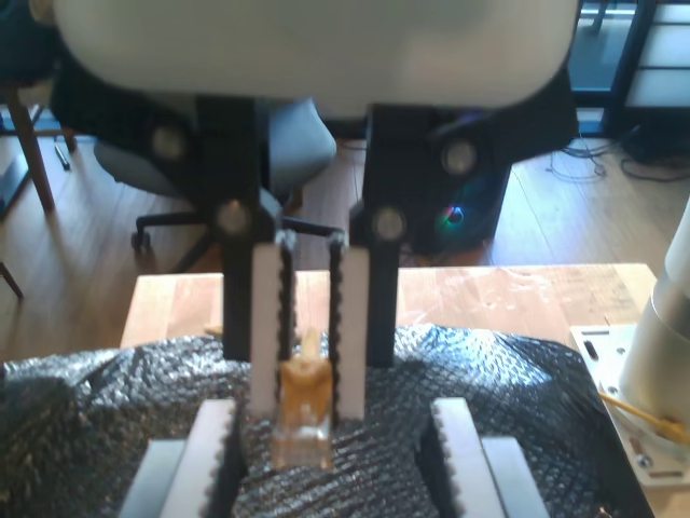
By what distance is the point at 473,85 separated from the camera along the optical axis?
11.1cm

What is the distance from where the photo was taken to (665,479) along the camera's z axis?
55.9 cm

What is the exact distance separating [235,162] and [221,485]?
6.2cm

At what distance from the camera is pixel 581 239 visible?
2.08 metres

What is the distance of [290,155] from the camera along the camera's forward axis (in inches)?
57.47

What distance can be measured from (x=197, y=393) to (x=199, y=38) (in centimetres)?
44.4

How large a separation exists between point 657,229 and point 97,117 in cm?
224.4

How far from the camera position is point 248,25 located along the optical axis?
0.11m

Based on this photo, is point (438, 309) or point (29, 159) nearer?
point (438, 309)

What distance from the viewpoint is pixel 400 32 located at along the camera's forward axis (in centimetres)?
10.6

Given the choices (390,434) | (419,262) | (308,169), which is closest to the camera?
(390,434)

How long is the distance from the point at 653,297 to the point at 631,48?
2117 millimetres

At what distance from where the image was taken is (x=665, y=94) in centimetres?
251.4

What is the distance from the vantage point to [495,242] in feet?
6.73

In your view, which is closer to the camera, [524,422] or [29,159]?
[524,422]

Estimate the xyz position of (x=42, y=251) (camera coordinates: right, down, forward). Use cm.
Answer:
(-90.2, -3.6, 196.9)

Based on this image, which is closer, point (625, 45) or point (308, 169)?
point (308, 169)

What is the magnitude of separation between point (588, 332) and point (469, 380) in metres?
0.22

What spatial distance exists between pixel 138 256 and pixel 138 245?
0.114 ft

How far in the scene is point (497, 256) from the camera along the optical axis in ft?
6.57

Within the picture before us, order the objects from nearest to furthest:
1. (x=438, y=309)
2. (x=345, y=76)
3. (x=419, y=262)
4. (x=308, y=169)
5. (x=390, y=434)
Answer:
(x=345, y=76) → (x=390, y=434) → (x=438, y=309) → (x=308, y=169) → (x=419, y=262)

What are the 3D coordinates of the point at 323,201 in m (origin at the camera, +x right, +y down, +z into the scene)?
(-0.073, -0.206, 2.156)

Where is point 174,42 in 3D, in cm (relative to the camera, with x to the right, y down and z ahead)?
(-2.8, -3.6, 10.9)
